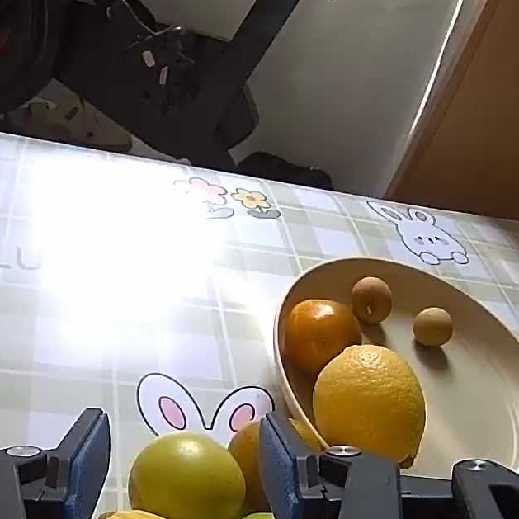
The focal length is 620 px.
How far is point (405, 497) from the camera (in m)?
0.09
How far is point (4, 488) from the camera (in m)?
0.09
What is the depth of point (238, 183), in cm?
47.1
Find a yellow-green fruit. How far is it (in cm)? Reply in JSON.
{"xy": [186, 478], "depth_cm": 22.3}
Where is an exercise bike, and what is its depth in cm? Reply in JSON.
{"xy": [7, 28], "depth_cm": 105.9}
